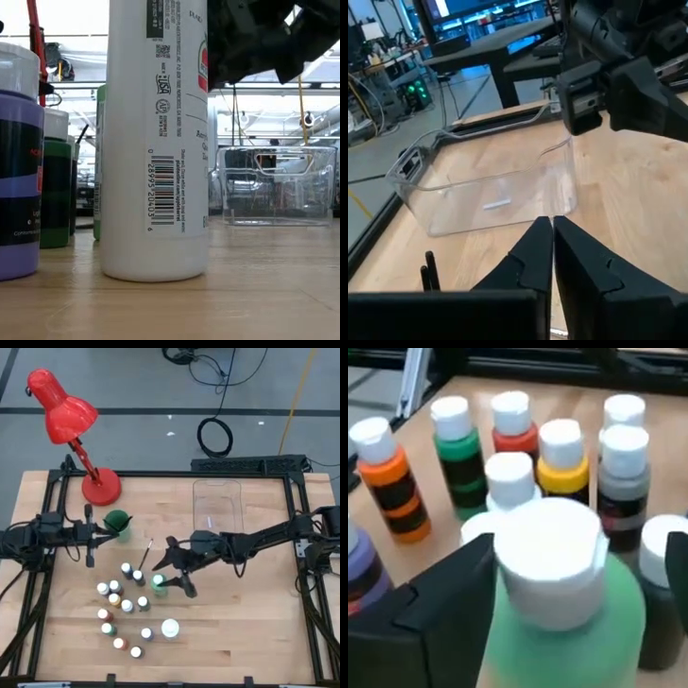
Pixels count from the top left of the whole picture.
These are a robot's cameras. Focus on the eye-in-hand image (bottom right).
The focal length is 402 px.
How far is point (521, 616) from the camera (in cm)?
9.8
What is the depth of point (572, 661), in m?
0.100
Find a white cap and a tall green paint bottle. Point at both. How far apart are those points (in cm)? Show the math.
White cap: at (546, 546), depth ≈ 9.3 cm
Tall green paint bottle: at (565, 625), depth ≈ 9.7 cm
Offset across the image ≈ 2.0 cm
Depth offset = 9.7 - 9.3 = 0.4 cm
Distance = sqrt(offset across the image^2 + depth offset^2) = sqrt(2.0^2 + 0.4^2) = 2.0 cm
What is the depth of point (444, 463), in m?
0.297
